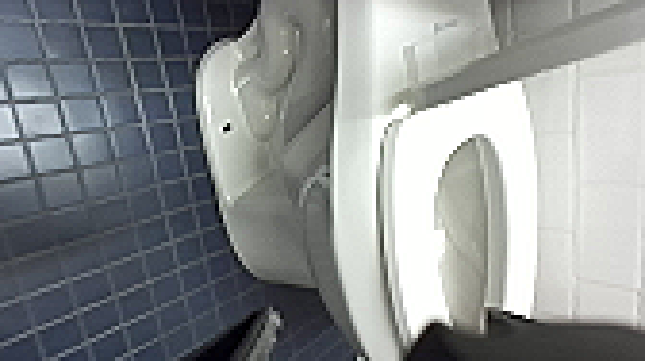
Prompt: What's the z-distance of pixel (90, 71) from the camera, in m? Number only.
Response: 0.475

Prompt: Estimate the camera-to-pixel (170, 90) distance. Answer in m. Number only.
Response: 0.543

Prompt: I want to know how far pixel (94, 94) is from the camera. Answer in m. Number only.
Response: 0.480

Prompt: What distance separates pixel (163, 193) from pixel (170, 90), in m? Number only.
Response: 0.165

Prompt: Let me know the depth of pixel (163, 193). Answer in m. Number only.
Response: 0.551

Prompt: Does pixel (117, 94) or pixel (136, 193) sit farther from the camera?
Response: pixel (136, 193)

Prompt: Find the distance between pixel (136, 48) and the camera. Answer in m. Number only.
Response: 0.512

